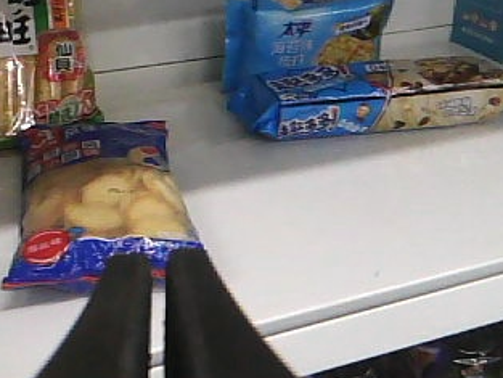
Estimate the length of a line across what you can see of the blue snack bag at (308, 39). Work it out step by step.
Actual size: about 14.1 cm
Endpoints: (225, 45), (379, 34)
Size in pixels = sqrt((379 - 225)^2 + (45 - 34)^2) = 154 px
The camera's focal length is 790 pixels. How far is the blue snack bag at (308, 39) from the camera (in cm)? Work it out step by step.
Distance = focal length * actual size / size in pixels = 790 * 14.1 / 154 = 72.3 cm
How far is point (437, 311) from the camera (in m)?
0.475
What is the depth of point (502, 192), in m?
0.567
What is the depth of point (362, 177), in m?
0.592
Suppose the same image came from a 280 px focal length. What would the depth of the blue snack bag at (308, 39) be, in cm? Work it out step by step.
Distance = focal length * actual size / size in pixels = 280 * 14.1 / 154 = 25.6 cm
